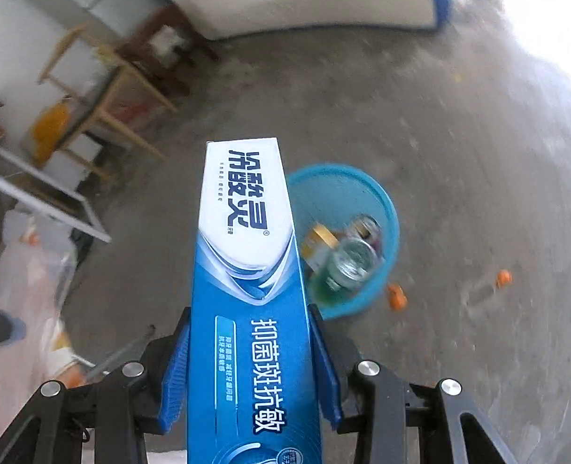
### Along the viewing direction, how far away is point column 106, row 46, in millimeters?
881

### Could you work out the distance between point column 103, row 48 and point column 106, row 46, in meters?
0.016

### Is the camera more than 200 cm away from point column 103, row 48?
no

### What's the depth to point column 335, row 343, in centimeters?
9.3

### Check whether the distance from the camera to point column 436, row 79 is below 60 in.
yes

